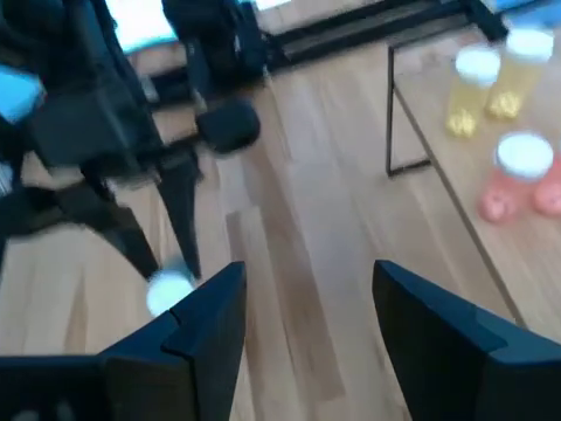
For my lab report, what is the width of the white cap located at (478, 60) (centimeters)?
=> 2.7 cm
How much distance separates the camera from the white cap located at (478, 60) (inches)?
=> 9.5 in
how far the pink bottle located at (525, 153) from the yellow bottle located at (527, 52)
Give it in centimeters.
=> 8.4 cm
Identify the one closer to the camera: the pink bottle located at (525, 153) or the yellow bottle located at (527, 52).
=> the pink bottle
